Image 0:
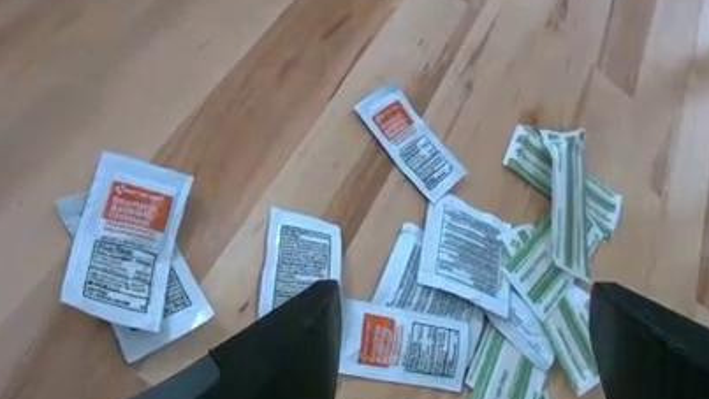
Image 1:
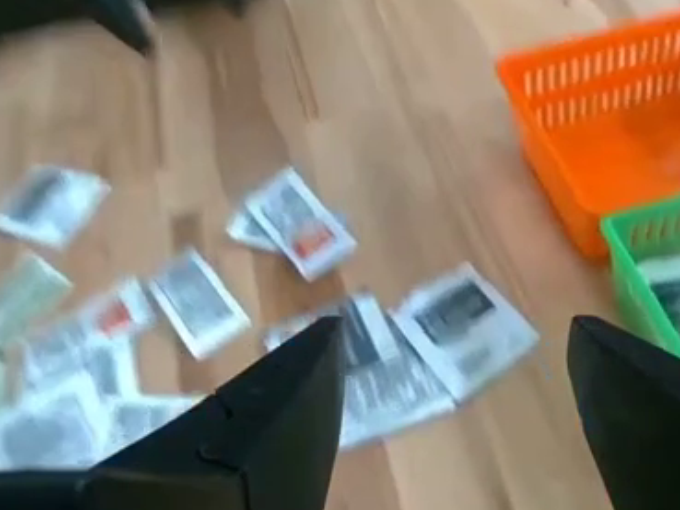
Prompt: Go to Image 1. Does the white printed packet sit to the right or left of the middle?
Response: left

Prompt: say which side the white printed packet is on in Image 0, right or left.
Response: left

